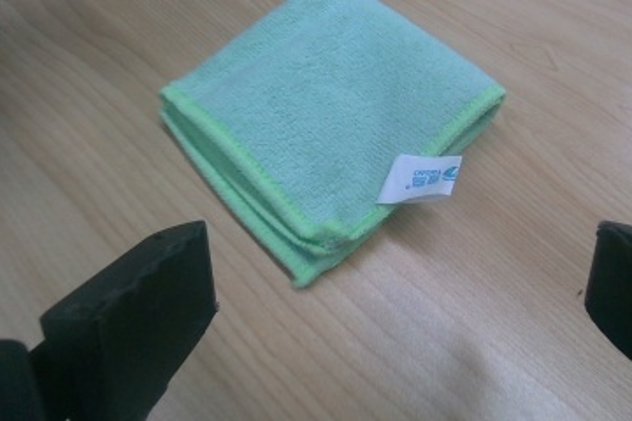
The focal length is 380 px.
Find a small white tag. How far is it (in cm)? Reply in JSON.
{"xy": [420, 179], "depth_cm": 15.1}
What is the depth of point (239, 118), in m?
0.168
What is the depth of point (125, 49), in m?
0.221
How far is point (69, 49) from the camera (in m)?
0.220
